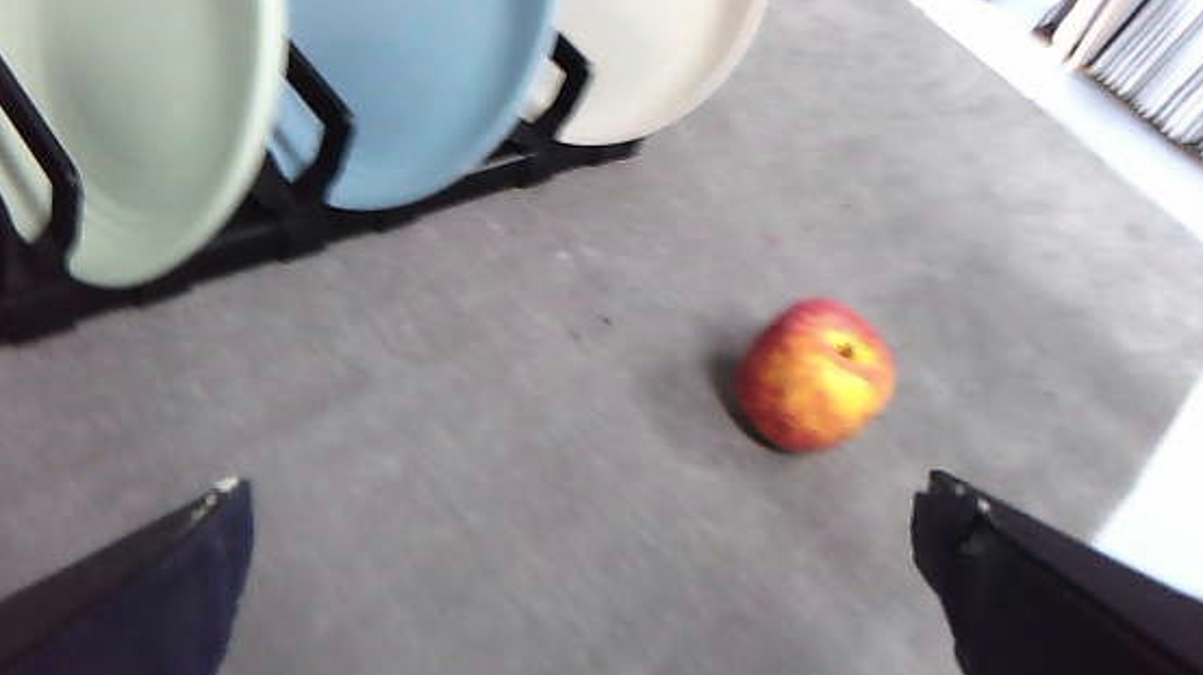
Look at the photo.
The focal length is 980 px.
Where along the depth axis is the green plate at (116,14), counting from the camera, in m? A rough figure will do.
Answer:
~0.40 m
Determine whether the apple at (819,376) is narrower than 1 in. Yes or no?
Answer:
No
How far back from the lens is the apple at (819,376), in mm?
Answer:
~472 mm
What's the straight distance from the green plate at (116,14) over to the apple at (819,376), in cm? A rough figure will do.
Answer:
~35 cm
